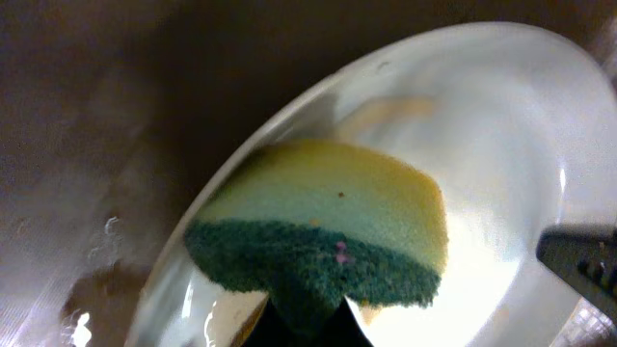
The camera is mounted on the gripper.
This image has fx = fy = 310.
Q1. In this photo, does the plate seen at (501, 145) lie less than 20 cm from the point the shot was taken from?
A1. Yes

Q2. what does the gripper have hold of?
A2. a yellow and green sponge

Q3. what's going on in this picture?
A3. a yellow and green sponge is held against a white dish with some brownish smears on it, over a dark, shiny surface.

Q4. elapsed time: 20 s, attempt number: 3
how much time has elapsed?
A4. 20 seconds have elapsed.

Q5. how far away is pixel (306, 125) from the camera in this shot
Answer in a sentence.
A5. In this image, the depth of pixel (306, 125) is roughly 8.7 cm.

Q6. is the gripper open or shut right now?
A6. it looks mostly closed, pinching something between its tips.

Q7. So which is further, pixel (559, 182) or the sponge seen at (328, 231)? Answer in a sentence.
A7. Comparing how far pixel (559, 182) and the sponge seen at (328, 231) are from the camera, the farther is pixel (559, 182).

